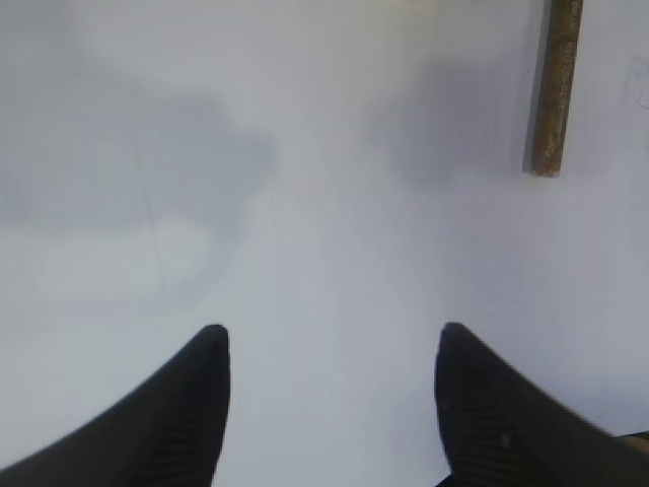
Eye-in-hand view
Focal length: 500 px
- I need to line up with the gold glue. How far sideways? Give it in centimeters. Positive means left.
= -11.5
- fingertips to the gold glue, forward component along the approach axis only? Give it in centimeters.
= 16.7
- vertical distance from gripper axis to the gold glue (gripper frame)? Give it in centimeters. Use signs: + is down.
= -4.9
